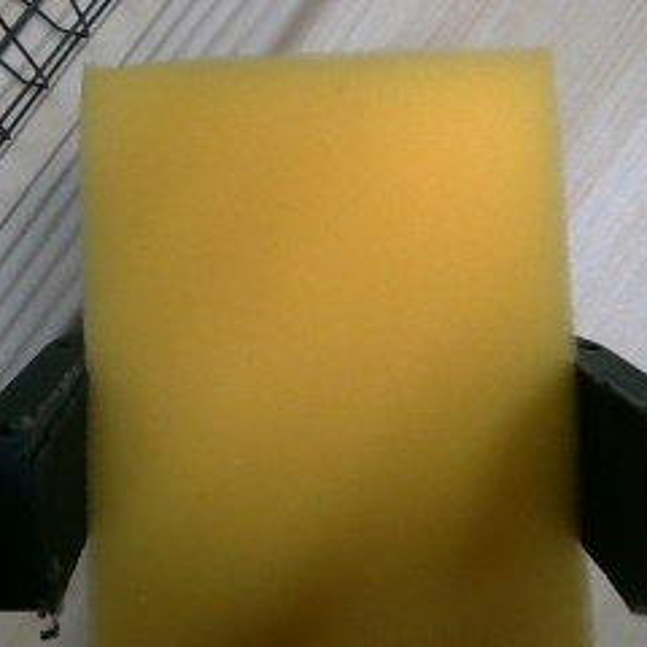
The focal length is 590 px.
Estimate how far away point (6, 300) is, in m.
0.121
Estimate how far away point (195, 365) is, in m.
0.081
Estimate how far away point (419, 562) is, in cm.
7.9
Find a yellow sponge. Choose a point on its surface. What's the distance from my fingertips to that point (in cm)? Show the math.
Where the fingertips would meet: at (317, 362), depth ≈ 11.4 cm
Yellow sponge: at (327, 295), depth ≈ 8.0 cm
Forward = object depth − fingertip depth = 8.0 − 11.4 = -3.4 cm
Right of the fingertips ≈ -0.1 cm
Down from the fingertips ≈ -1.1 cm
Straight-line distance = √(forward² + right² + down²) = √((-3.4)² + (-0.1)² + (-1.1)²) = 3.6 cm
